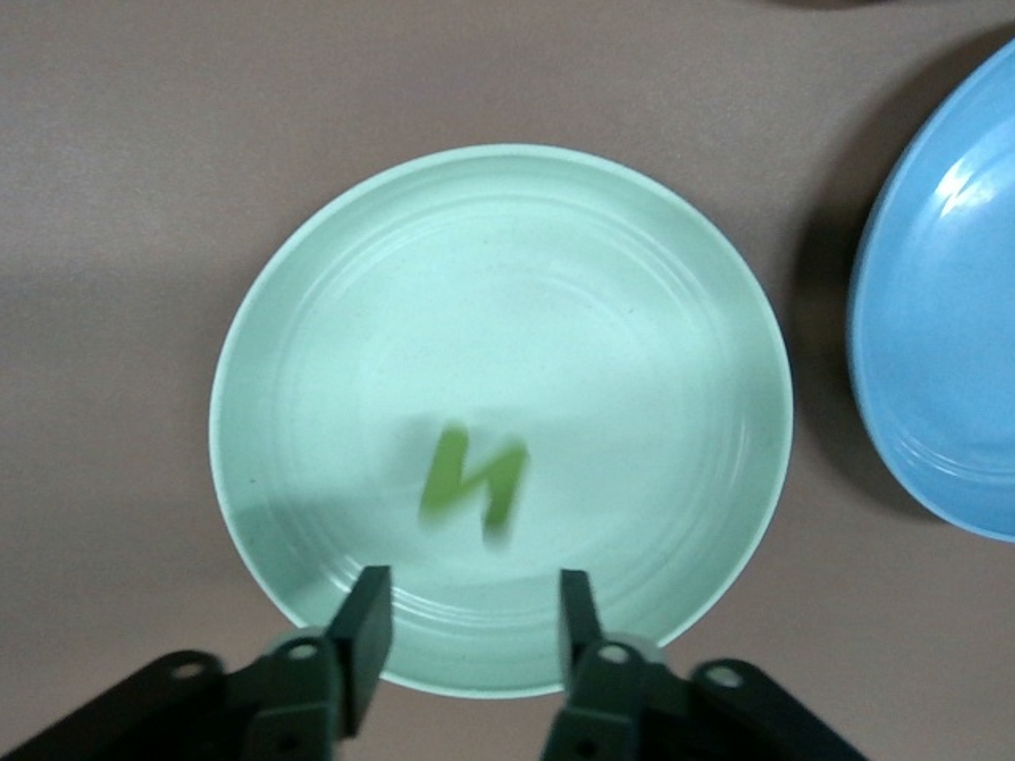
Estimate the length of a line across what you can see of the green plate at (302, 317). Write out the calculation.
True span ~ 19.8 cm
Edge pixels: (261, 274), (744, 565)
Apparent span = sqrt((744 - 261)**2 + (565 - 274)**2) = 564 px
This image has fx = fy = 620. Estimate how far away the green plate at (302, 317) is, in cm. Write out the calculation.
Distance = focal length * true span / apparent span = 620 * 19.8 / 564 = 21.8 cm
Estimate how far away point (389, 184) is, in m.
0.19
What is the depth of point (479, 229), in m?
0.21
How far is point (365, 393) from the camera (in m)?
0.22
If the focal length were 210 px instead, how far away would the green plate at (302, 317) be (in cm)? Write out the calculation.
Distance = focal length * true span / apparent span = 210 * 19.8 / 564 = 7.4 cm
